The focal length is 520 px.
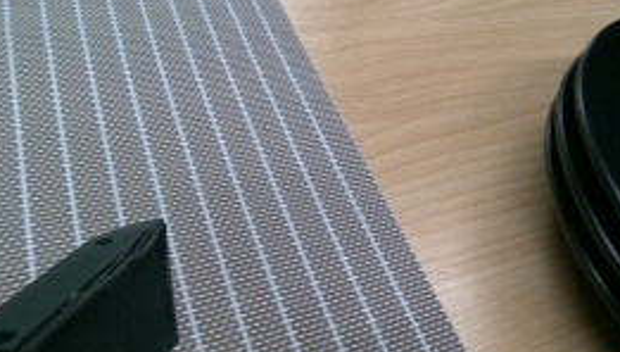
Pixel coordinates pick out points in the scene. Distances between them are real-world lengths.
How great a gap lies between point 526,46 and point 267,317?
0.212m

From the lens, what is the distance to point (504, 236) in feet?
0.619

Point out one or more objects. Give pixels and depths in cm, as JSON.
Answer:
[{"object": "mat", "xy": [108, 139], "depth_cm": 19.0}]

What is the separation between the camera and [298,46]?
242 mm

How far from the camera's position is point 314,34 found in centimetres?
25.0

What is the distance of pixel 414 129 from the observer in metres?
0.219

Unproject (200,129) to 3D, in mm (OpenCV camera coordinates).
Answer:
(-40, -17, 200)

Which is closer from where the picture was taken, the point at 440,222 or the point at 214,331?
the point at 214,331

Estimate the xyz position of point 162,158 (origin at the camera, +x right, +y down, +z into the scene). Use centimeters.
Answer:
(-5.1, -0.6, 18.8)

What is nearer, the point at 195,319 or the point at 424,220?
the point at 195,319

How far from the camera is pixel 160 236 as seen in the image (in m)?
0.089

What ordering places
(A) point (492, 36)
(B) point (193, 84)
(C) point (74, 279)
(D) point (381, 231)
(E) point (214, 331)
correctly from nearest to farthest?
(C) point (74, 279) → (E) point (214, 331) → (D) point (381, 231) → (B) point (193, 84) → (A) point (492, 36)

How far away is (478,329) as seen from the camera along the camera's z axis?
162 mm

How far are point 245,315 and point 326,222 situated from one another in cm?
4.4

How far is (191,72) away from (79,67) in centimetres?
4.0

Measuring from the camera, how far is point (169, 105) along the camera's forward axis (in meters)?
0.205

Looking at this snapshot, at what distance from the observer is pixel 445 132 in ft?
0.724

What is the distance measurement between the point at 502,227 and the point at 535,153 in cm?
5.0
